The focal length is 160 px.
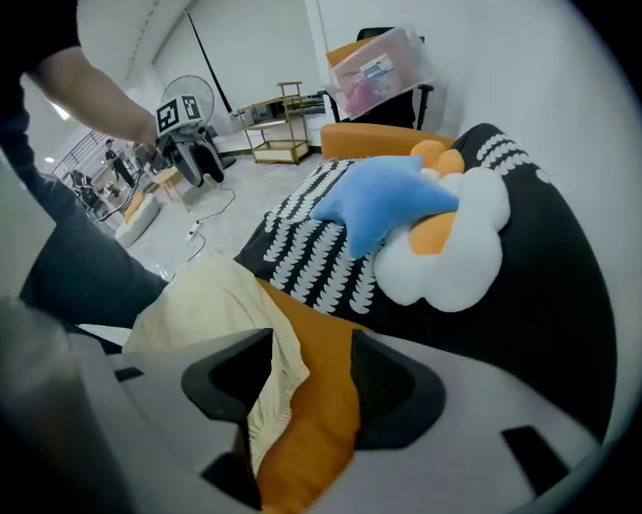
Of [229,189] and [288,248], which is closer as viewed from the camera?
[288,248]

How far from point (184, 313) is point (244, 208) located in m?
1.237

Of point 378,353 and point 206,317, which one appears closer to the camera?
point 378,353

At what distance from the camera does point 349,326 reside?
0.873 feet

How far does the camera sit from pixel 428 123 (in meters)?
0.806

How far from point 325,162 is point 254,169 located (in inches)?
51.77

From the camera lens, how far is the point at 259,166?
163.8cm

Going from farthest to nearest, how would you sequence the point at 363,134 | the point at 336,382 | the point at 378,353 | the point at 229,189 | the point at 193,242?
the point at 229,189 → the point at 193,242 → the point at 363,134 → the point at 336,382 → the point at 378,353

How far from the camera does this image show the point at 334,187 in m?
0.409

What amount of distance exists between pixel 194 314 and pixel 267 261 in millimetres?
235

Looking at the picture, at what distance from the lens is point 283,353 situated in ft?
0.608

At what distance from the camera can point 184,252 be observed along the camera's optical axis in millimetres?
1087

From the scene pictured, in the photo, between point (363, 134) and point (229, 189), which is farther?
point (229, 189)

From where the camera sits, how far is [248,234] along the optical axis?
108.3cm

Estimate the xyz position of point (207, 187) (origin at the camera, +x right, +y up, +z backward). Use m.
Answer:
(-1.419, 0.870, -1.622)

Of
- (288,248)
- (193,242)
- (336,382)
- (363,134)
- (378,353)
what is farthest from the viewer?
(193,242)

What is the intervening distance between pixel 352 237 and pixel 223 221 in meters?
1.289

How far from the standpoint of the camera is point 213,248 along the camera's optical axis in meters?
1.062

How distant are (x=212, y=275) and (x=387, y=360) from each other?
31.7cm

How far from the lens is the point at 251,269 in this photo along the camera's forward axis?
42.3 cm

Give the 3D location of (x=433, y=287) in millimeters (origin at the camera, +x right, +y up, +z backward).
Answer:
(195, -53, -242)

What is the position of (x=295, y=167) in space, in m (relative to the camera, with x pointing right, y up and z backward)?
(-0.255, 0.920, -1.485)

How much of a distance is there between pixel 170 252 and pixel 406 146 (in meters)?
1.860
